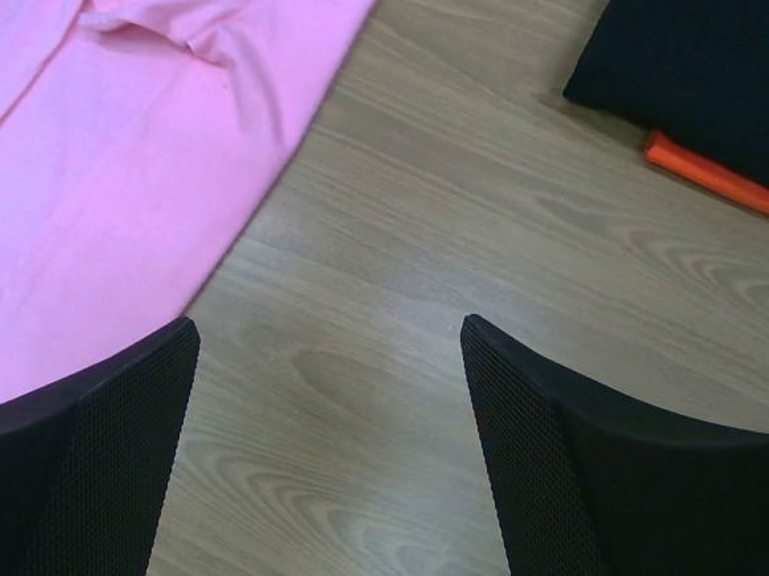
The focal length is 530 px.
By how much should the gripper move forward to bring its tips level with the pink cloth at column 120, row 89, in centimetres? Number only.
19.8
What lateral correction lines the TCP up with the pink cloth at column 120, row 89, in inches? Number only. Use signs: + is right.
-5.0
